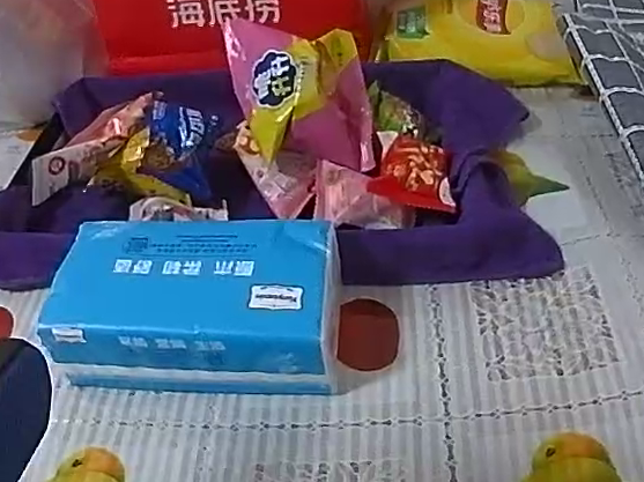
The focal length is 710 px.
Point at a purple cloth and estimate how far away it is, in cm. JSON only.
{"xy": [20, 245], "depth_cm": 43.0}
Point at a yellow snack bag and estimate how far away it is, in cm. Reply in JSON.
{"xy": [501, 37], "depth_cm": 60.0}
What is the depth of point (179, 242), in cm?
38.1
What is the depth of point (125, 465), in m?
0.330
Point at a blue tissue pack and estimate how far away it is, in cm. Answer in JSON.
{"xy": [231, 308], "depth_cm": 34.3}
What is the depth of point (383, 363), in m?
0.379
